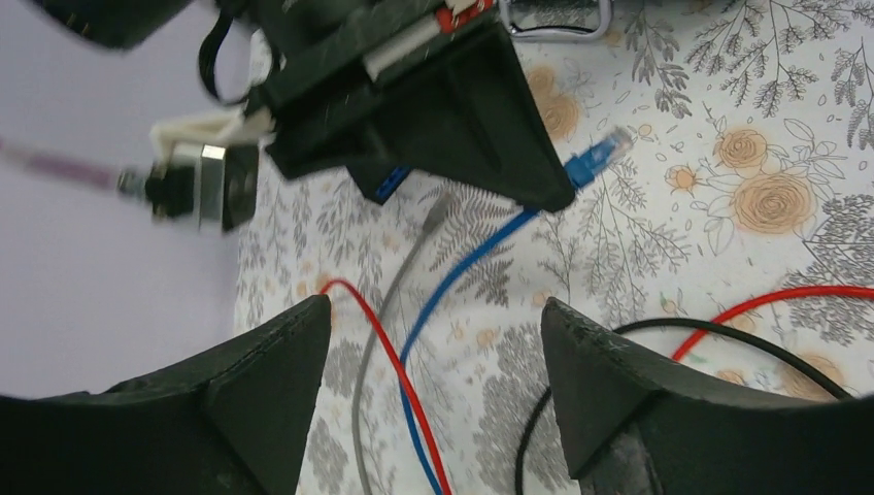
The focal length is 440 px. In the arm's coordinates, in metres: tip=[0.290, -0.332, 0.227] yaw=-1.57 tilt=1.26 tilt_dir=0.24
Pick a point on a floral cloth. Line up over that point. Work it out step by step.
Floral cloth: at (727, 217)
Going straight down, the gripper lands at: (611, 351)
Error right in the image ≈ 0.084 m
Error up in the image ≈ 0.083 m
Image right, in the arm's axes = (cos(yaw), sin(yaw)) = (cos(-1.57), sin(-1.57)) = (0.001, -1.000)
Image up, in the arm's axes = (-sin(yaw), cos(yaw)) = (1.000, 0.001)
Move = error right × image right + error up × image up = 0.084 × (0.001, -1.000) + 0.083 × (1.000, 0.001) = (0.083, -0.084) m
Target = tip + move = (0.290, -0.332) + (0.083, -0.084) = (0.373, -0.416) m
Length of the move = √(0.083² + (-0.084)²) = 0.118 m
Already lined up (within 0.02 m)? 0.118 ≥ 0.02, so no
